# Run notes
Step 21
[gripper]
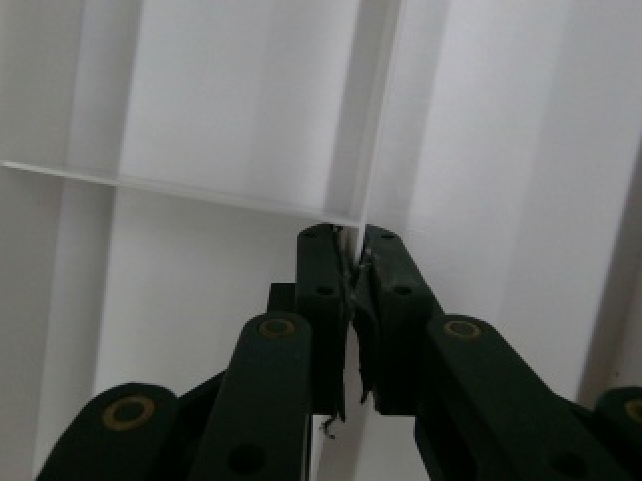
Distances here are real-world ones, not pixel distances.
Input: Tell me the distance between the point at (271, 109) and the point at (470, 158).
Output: ~0.073 metres
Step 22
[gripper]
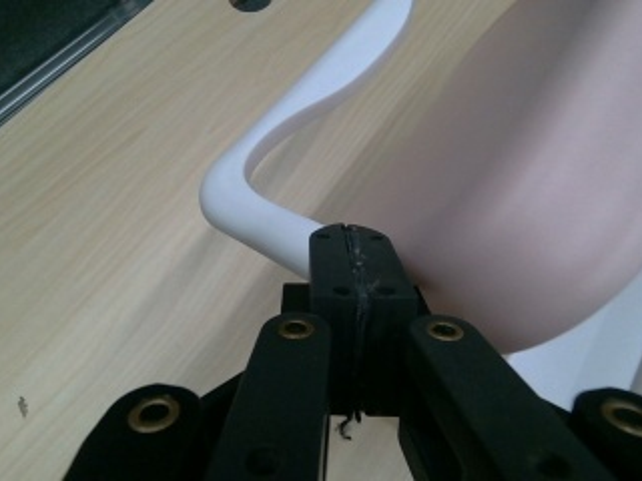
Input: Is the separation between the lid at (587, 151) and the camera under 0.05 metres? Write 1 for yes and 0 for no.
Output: 0
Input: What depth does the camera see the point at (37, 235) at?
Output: Roughly 0.366 metres.
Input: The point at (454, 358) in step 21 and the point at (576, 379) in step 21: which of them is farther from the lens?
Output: It would be the point at (576, 379) in step 21.
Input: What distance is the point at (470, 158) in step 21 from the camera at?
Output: Looks like 0.158 metres.
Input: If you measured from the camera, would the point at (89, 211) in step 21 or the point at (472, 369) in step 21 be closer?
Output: The point at (472, 369) in step 21 is nearer the lens.
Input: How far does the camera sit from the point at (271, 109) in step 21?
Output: Estimated at 0.153 metres.
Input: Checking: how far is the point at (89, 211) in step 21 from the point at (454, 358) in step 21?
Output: It's about 0.137 metres.
